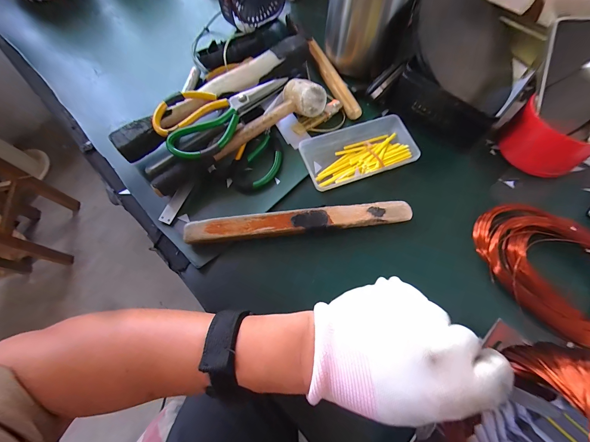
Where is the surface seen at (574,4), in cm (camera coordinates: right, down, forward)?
(43.7, -33.9, 41.7)

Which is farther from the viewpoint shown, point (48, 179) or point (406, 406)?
point (48, 179)

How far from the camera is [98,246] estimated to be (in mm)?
1113

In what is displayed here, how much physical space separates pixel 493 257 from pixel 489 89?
0.287m

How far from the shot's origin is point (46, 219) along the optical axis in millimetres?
1196

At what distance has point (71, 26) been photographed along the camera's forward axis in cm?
56.7

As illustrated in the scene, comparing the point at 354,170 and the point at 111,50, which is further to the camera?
the point at 111,50

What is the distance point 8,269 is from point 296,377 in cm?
153.6

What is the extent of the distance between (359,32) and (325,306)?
405mm

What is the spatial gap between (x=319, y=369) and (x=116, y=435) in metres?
1.204

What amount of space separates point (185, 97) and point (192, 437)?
477 millimetres

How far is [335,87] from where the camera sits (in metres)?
0.420

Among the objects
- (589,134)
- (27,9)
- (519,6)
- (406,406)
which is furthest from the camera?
(27,9)

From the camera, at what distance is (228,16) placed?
47.3cm

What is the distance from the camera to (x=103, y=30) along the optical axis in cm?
58.5

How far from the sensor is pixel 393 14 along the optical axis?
1.246 feet

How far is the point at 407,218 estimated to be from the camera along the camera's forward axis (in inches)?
13.22

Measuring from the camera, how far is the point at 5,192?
107.9 centimetres

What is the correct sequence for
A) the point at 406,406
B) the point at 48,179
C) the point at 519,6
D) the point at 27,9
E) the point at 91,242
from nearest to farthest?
the point at 406,406 < the point at 519,6 < the point at 27,9 < the point at 91,242 < the point at 48,179

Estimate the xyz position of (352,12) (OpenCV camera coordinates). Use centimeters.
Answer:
(8.3, -30.1, 38.4)

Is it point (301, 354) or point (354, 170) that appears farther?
point (354, 170)

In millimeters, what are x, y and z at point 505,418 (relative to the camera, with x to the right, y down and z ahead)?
(159, 150, 202)

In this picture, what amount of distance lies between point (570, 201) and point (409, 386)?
0.386m
